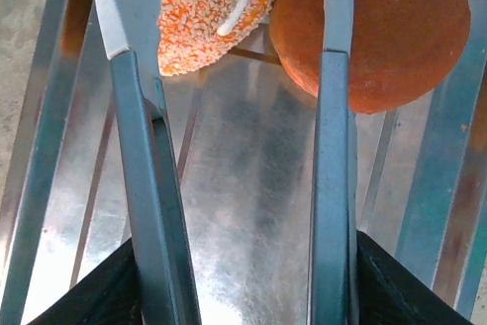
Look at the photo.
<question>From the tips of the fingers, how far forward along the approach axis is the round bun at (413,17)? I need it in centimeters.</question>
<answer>10.1</answer>
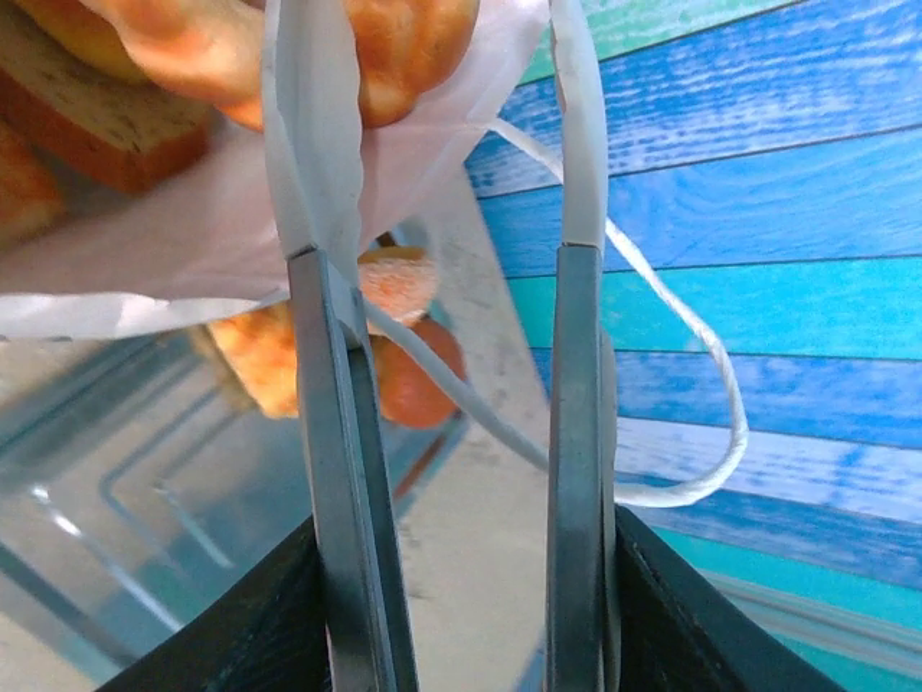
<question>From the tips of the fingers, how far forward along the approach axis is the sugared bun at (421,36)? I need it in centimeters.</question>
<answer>9.5</answer>
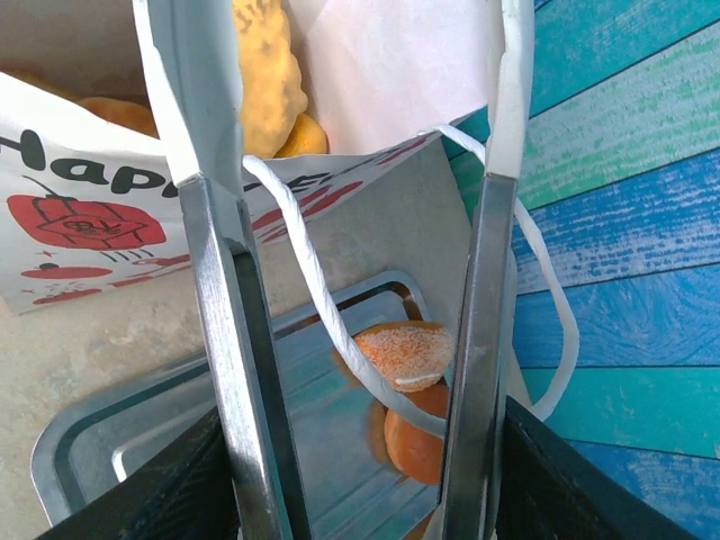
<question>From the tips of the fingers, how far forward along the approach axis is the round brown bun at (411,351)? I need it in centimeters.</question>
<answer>24.5</answer>
